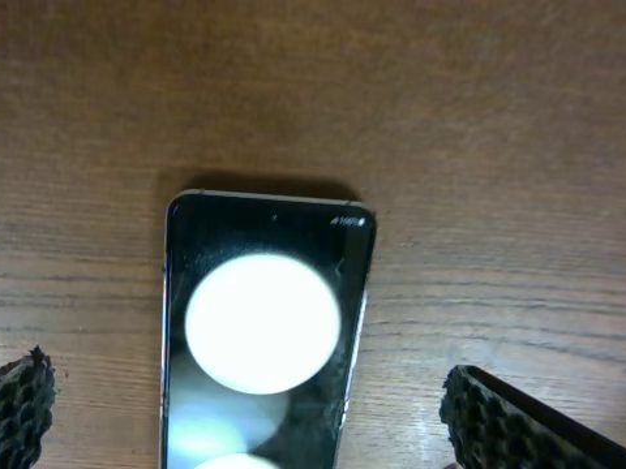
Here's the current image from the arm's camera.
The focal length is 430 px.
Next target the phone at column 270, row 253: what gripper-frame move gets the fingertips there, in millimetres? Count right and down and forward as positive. [5, -2, 58]
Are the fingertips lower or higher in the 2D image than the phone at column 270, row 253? lower
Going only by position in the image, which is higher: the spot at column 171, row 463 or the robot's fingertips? the robot's fingertips
